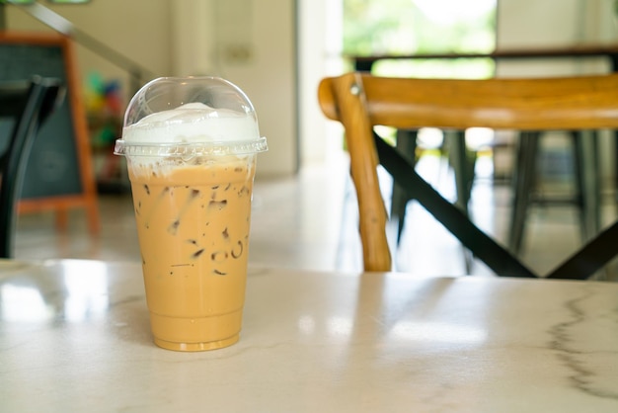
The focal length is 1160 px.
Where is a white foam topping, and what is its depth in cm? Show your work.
Position in the image: (193, 125)
Endpoints: (122, 130), (257, 123)
Span in pixels = sqrt((257 - 122)^2 + (130 - 123)^2) = 135 px
Physical span: about 8.9 cm
Distance from the camera = focal length * physical span / span in pixels = 1160 * 8.9 / 135 = 76.5 cm
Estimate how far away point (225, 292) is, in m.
0.790
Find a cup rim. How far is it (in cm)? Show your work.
Position in the image: (191, 148)
Endpoints: (114, 150), (268, 148)
Span in pixels = sqrt((268 - 114)^2 + (150 - 148)^2) = 154 px
Physical span: about 10.2 cm
Distance from the camera = focal length * physical span / span in pixels = 1160 * 10.2 / 154 = 76.8 cm
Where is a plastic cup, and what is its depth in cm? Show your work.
Position in the image: (192, 206)
Endpoints: (190, 77), (197, 350)
Span in pixels = sqrt((197 - 190)^2 + (350 - 77)^2) = 273 px
Physical span: about 18.2 cm
Distance from the camera = focal length * physical span / span in pixels = 1160 * 18.2 / 273 = 77.3 cm
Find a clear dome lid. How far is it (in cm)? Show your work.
Position in the image: (190, 120)
Endpoints: (124, 122), (257, 118)
Span in pixels = sqrt((257 - 124)^2 + (122 - 118)^2) = 133 px
Physical span: about 8.9 cm
Distance from the camera = focal length * physical span / span in pixels = 1160 * 8.9 / 133 = 77.6 cm
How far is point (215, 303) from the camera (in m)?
0.785
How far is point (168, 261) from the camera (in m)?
0.779
